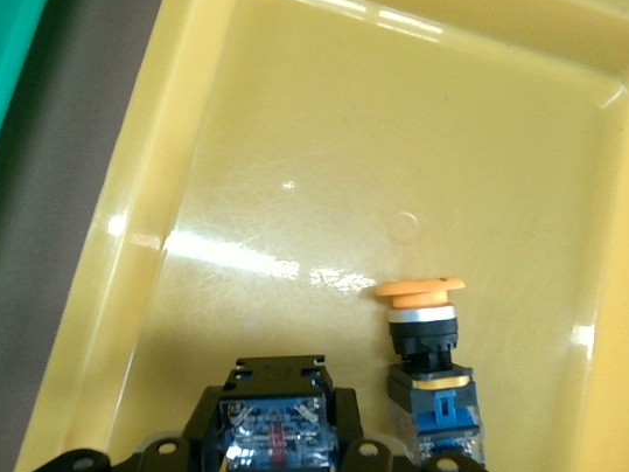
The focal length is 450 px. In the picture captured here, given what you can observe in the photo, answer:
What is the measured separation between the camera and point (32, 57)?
0.700 feet

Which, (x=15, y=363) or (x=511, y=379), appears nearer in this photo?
(x=15, y=363)

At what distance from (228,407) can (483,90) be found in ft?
0.66

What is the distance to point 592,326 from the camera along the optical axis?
0.737ft

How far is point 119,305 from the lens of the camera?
0.615ft

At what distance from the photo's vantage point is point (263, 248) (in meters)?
0.21

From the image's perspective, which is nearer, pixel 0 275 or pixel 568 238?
pixel 0 275

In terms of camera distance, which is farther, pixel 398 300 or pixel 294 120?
pixel 294 120

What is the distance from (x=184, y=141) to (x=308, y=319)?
0.10 meters

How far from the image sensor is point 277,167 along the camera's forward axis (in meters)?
0.22

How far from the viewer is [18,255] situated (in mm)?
199

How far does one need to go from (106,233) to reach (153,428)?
3.47 inches

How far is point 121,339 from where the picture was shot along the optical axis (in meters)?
0.19

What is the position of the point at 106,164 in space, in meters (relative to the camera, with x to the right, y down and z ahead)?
(-0.097, -0.033, 0.210)

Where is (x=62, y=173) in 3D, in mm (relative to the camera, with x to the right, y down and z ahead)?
(-116, -29, 207)

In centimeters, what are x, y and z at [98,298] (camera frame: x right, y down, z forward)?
(-8.6, 2.5, 17.8)

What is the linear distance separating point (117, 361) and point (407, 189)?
156 millimetres

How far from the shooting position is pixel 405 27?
23.9 cm

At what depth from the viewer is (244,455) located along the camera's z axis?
0.441 feet

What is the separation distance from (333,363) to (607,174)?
176 millimetres

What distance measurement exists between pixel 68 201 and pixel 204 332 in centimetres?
8.7
